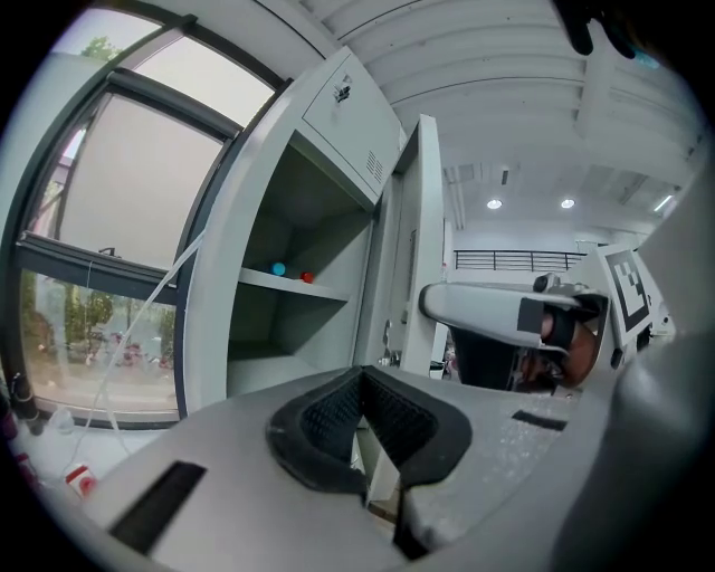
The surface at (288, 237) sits 62 cm from the camera.
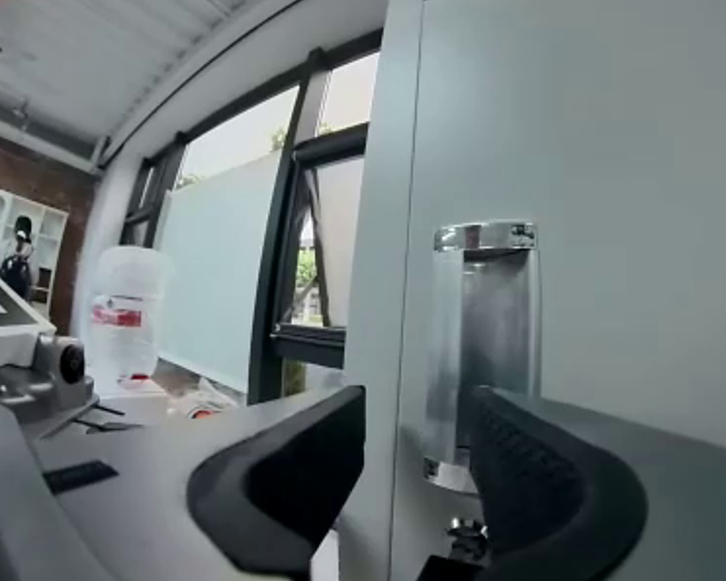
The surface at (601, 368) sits 8 cm from the camera.
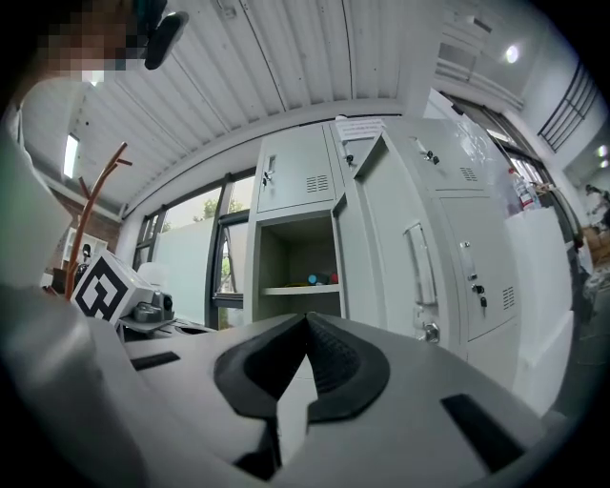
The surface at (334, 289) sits 35 cm from the camera.
